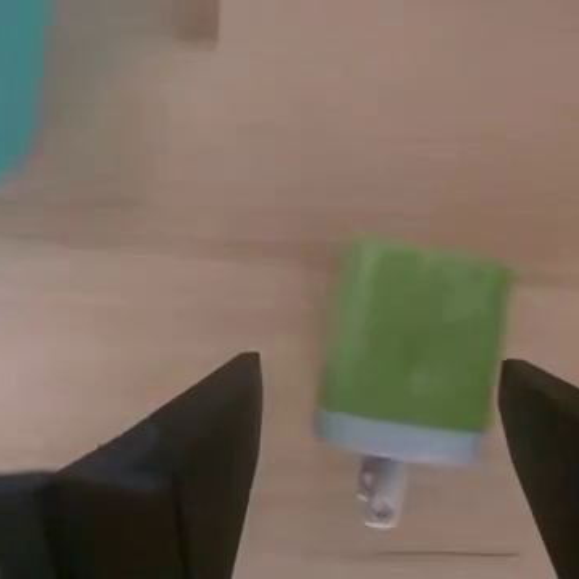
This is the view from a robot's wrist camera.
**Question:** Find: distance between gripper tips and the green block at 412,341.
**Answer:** 1.0 centimetres

